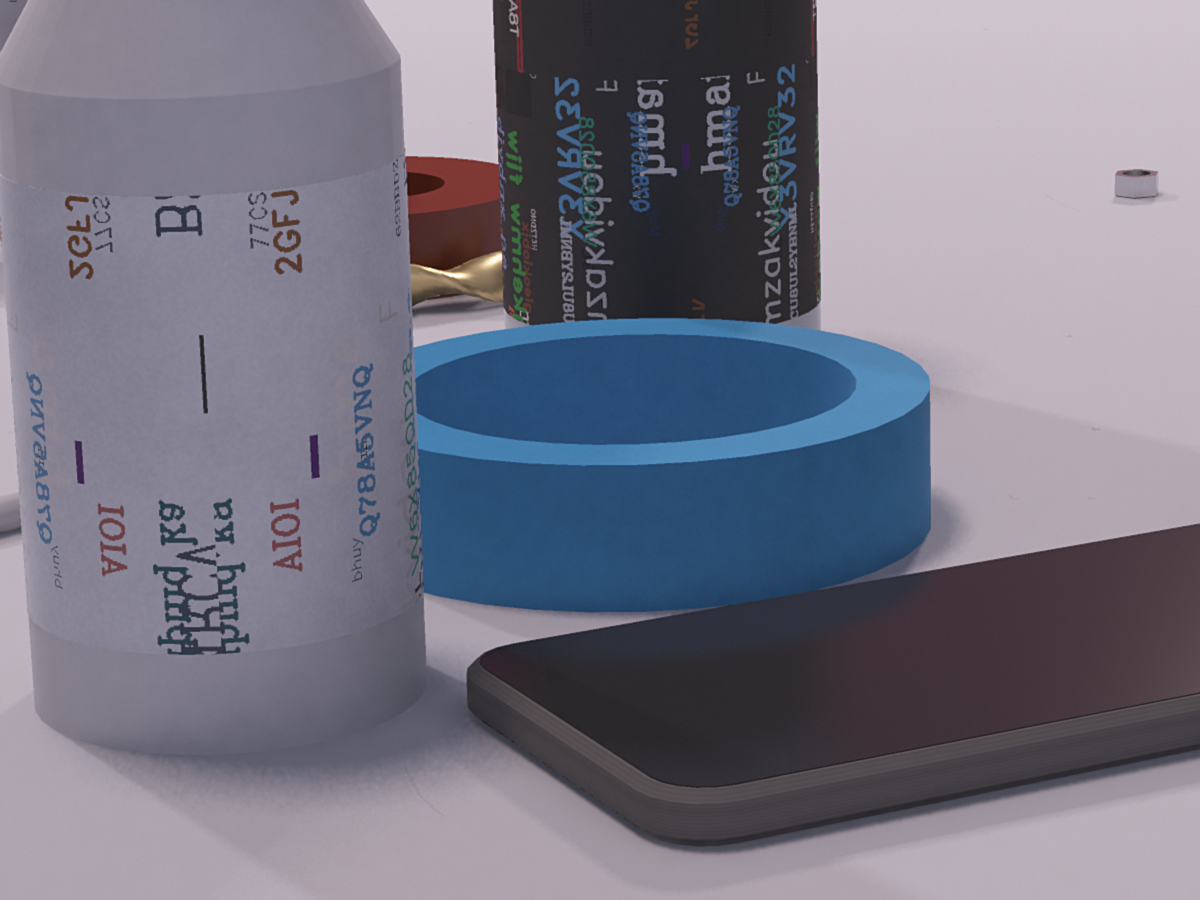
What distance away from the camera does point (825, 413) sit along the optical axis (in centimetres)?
63.9

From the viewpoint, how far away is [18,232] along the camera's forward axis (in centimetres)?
55.2

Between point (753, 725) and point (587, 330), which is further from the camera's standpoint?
point (587, 330)

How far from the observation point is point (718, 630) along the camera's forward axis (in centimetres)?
58.1

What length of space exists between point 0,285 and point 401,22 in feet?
1.22

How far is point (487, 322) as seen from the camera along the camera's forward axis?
0.82 m

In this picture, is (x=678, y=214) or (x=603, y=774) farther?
(x=678, y=214)

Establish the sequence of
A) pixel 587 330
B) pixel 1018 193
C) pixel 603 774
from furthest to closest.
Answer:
pixel 1018 193 → pixel 587 330 → pixel 603 774

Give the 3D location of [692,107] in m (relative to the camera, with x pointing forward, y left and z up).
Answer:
(0.723, -0.017, 0.063)

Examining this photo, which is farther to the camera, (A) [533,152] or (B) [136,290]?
(A) [533,152]

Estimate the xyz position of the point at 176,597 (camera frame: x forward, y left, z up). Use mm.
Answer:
(553, 60, -21)

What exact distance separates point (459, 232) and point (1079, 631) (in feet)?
0.95

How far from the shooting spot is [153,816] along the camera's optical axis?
535mm

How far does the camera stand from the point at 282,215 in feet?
1.78

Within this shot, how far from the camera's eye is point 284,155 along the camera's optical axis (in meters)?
0.54

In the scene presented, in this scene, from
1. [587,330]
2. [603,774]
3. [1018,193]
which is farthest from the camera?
[1018,193]

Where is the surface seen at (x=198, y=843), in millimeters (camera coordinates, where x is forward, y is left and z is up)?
(524, 54, -52)

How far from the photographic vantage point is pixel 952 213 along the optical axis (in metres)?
0.91

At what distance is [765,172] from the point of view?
28.84 inches

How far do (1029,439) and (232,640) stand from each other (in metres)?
0.21

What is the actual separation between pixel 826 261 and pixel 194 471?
0.34 meters

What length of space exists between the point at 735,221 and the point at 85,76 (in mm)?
216

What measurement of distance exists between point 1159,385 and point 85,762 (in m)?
0.27
